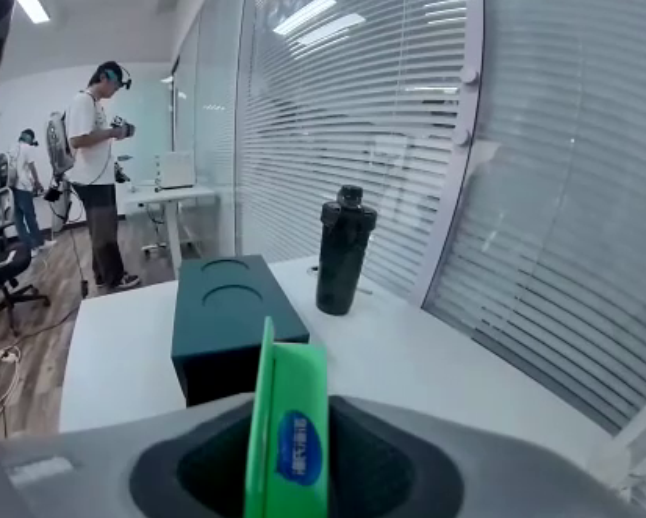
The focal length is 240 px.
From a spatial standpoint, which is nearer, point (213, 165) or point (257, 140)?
point (257, 140)

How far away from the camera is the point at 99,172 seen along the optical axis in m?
1.115

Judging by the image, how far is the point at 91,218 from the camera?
121.8cm

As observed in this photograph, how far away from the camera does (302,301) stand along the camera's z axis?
439 mm

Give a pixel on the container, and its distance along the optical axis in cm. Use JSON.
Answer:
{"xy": [235, 312], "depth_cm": 27.3}

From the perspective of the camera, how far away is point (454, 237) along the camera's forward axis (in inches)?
16.42

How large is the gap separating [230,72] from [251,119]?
438 mm

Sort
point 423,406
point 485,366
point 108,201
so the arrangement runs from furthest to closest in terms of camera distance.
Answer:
1. point 108,201
2. point 485,366
3. point 423,406

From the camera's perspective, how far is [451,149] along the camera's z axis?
39.2cm

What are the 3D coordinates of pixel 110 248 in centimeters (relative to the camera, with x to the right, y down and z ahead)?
(-162.2, -12.0, 140.0)

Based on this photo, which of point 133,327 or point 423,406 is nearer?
point 423,406

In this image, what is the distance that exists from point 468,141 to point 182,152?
6.146 feet

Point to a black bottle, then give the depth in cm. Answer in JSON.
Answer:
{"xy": [340, 255], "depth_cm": 36.7}

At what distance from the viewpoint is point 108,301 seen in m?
0.329

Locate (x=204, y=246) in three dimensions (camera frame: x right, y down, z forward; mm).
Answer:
(-1191, -142, 2197)

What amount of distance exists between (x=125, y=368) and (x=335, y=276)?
1.103ft

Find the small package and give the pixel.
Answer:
[287, 409]

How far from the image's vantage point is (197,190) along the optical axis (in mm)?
1527

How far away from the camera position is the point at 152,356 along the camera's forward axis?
0.832ft

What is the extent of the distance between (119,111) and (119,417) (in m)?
4.283
